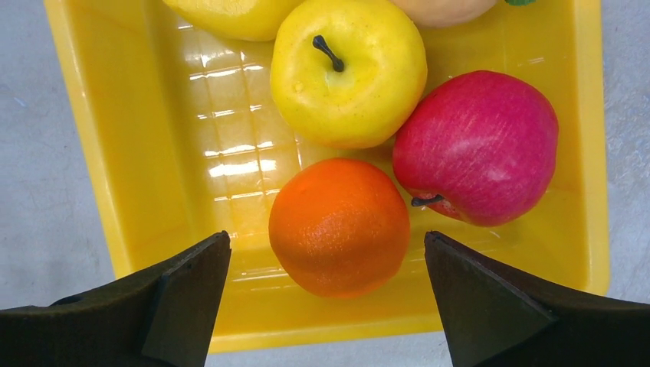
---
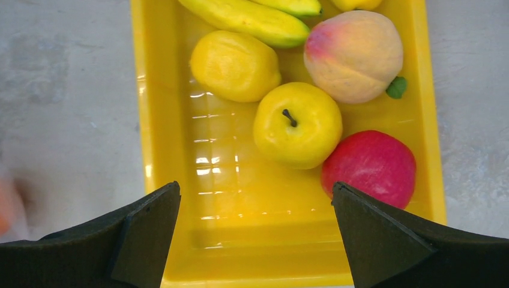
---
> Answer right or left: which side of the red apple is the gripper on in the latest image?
Left.
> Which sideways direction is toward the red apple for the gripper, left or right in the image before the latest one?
Right.
